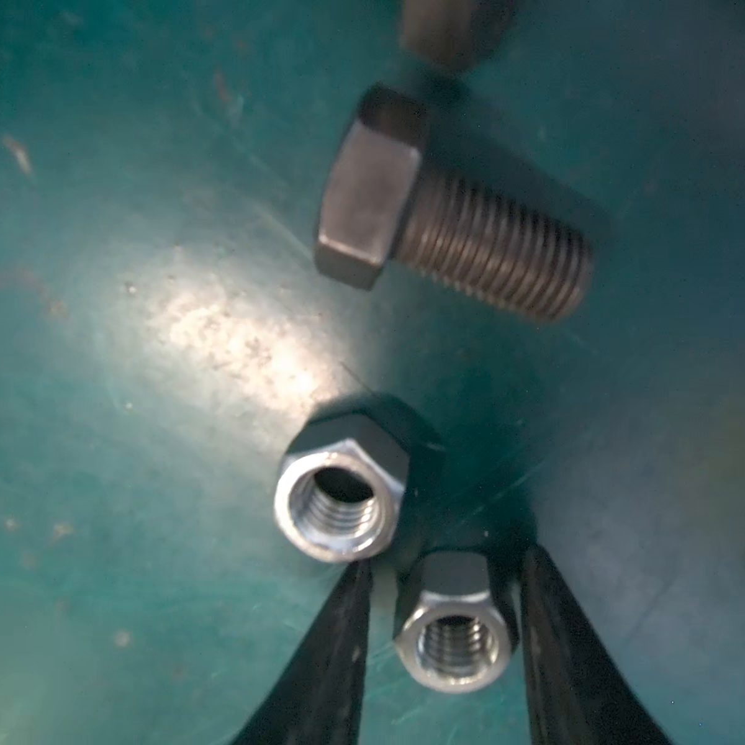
[request] If this photo were converted to a disparity image with closer points shown lighter, which would be lighter, the small silver nut at <454, 635> or the dark screw at <441, 219>?
[reply] the dark screw
[request] Would a depth camera at this viewpoint give the dark screw at <441, 219> a lesser depth reading than the larger silver nut at <335, 500>?
[reply] yes
[request] If the picture were mirrored vertically, on which side of the larger silver nut at <335, 500> would the small silver nut at <454, 635> show up, right or left?
[reply] right
[request] Which word wrongly describes where the small silver nut at <454, 635> is relative to the larger silver nut at <335, 500>, left or right?
[reply] left
